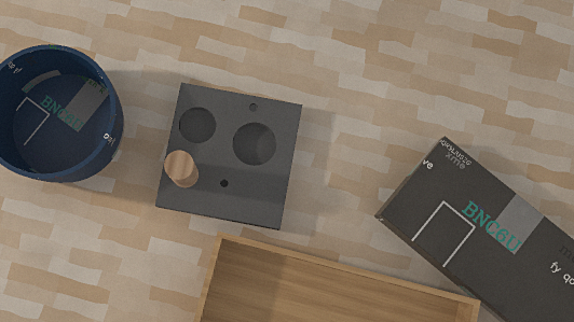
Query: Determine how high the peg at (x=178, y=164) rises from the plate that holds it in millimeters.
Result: 55 millimetres
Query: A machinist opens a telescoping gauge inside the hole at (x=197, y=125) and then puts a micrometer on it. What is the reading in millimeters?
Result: 35 millimetres
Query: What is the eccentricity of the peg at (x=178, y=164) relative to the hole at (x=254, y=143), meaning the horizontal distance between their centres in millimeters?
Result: 70 millimetres
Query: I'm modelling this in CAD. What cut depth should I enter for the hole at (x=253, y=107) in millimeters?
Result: 4 millimetres
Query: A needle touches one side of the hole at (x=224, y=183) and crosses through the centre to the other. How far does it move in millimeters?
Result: 7 millimetres
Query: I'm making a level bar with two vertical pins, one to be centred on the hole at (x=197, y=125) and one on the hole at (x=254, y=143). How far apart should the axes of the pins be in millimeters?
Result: 56 millimetres
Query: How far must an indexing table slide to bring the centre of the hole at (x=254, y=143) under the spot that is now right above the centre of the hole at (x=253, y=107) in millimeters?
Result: 35 millimetres
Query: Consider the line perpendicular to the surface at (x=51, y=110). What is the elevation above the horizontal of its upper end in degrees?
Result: 90°
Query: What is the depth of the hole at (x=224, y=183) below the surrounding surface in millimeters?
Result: 6 millimetres
